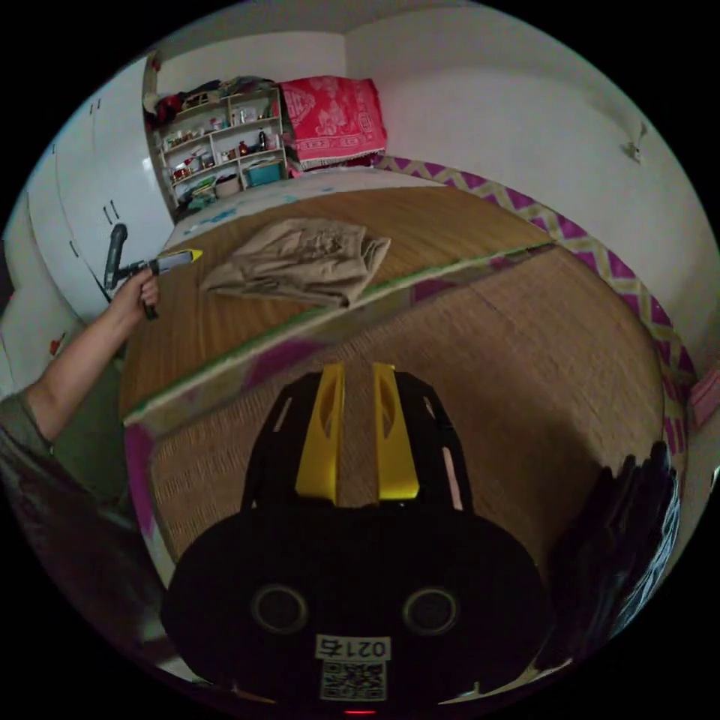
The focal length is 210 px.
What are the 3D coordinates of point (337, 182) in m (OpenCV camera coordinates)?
(-0.173, -1.264, 1.141)

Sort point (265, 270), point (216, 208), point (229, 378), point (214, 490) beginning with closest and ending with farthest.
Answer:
point (214, 490)
point (229, 378)
point (265, 270)
point (216, 208)

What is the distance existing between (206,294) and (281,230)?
347 millimetres

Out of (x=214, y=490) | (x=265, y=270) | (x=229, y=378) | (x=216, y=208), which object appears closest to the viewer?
(x=214, y=490)

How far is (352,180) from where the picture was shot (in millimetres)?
1178

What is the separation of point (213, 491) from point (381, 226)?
2.669 feet

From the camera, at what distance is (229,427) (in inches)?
10.32

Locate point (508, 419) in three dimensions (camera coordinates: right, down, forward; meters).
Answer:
(0.221, 0.082, 0.275)

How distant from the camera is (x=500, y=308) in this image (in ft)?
1.34

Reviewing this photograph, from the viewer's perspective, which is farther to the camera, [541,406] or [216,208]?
[216,208]

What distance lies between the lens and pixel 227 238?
66.5cm

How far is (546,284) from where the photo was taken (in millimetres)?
489

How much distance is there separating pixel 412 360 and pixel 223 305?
0.43 meters

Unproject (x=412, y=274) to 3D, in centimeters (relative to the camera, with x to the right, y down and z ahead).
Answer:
(11.6, -21.5, 46.5)

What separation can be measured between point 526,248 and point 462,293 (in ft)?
1.89

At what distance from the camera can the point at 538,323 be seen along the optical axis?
0.39m

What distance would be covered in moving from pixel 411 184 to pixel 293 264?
4.135 feet

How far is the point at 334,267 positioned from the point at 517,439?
1.626 feet

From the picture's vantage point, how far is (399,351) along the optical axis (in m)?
0.34

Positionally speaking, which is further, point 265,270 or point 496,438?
point 265,270

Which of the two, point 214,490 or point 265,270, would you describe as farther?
point 265,270

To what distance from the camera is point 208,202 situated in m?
1.24

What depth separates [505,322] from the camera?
0.38m
